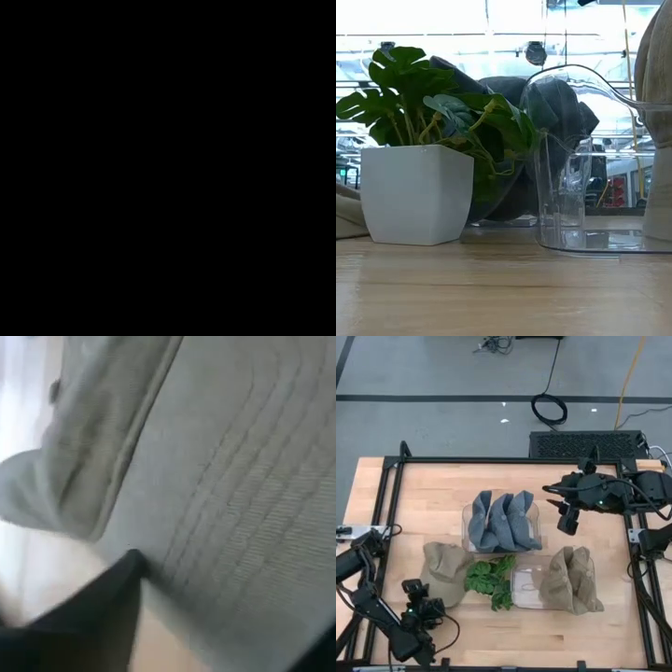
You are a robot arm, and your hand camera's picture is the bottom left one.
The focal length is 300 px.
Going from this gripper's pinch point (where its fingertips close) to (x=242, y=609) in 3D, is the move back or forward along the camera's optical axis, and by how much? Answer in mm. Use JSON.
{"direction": "back", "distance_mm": 23}

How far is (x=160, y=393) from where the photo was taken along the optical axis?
0.377 ft

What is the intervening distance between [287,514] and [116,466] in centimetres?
7.4

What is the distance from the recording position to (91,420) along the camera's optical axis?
13.5cm

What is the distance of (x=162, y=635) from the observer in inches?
5.82

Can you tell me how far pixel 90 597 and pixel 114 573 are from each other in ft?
0.05

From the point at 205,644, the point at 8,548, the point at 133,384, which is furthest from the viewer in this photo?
the point at 8,548

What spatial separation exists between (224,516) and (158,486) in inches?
1.16

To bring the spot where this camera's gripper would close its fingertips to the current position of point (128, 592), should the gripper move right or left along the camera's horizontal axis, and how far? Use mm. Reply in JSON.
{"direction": "left", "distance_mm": 19}

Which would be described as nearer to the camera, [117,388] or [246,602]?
[246,602]

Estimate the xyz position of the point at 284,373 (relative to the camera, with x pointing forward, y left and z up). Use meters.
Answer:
(0.083, -0.032, 0.035)

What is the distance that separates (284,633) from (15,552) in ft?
0.85

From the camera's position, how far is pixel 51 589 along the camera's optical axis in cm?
22.6

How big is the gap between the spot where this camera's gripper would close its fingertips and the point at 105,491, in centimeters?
4.9

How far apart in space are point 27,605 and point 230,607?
222mm

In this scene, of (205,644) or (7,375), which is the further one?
(7,375)

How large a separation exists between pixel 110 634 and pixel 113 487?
0.235 feet

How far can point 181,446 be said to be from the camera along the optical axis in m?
0.10

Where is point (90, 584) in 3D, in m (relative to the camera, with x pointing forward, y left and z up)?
(0.078, 0.020, -0.021)

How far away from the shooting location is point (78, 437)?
137 mm

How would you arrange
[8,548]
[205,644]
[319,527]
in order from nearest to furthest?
[319,527], [205,644], [8,548]

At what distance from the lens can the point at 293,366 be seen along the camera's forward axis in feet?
0.27

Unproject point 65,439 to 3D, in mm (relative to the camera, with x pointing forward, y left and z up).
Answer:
(137, 47, 30)

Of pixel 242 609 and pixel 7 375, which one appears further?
pixel 7 375

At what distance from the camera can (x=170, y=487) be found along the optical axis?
10.6cm

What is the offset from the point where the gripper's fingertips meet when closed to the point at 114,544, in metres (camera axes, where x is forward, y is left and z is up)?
(0.013, 0.030, 0.004)

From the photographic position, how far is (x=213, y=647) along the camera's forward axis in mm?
94
